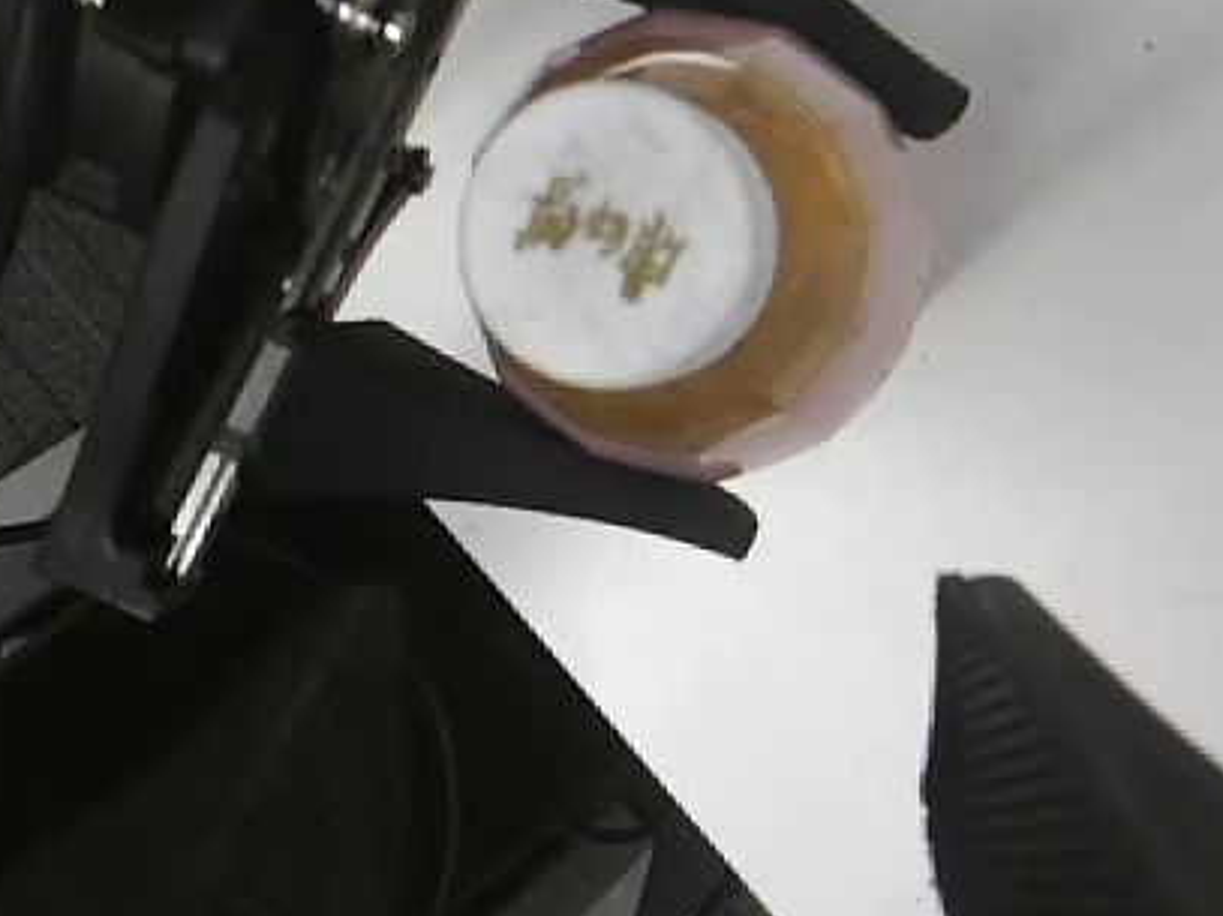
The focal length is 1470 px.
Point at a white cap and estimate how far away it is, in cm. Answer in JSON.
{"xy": [620, 214], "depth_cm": 14.0}
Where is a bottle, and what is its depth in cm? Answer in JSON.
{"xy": [698, 238], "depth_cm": 13.9}
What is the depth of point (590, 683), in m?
0.379
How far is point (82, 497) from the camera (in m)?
0.207
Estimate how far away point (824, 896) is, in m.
0.372
